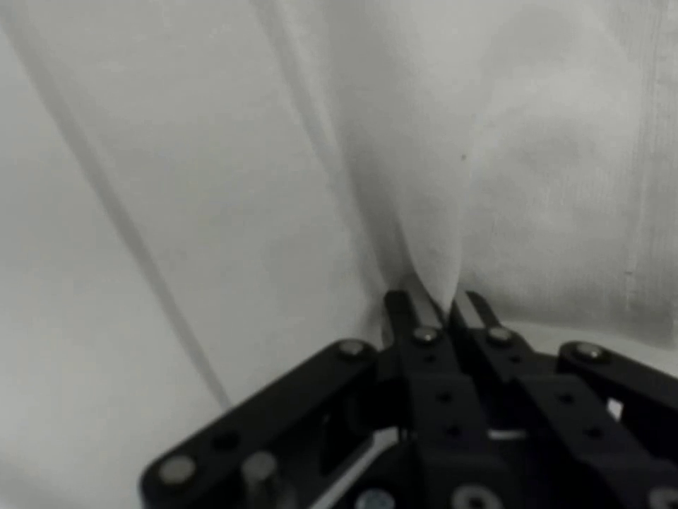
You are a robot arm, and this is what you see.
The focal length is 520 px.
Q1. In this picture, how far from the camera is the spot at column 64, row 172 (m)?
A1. 0.154

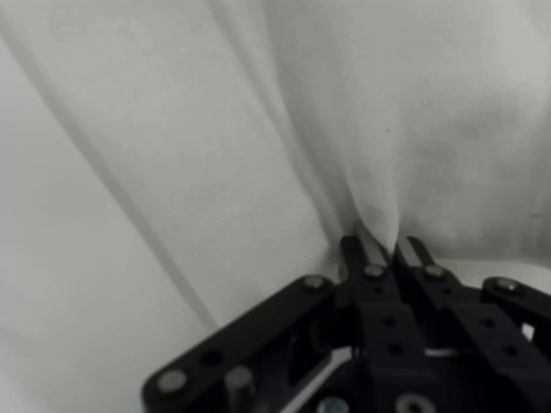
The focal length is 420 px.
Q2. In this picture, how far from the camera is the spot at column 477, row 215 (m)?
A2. 0.167

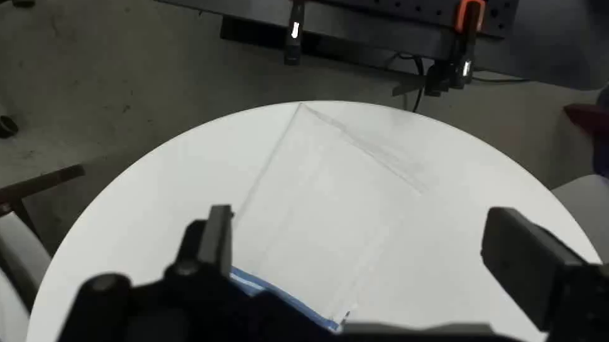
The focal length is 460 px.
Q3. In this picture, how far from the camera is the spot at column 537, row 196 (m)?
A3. 0.666

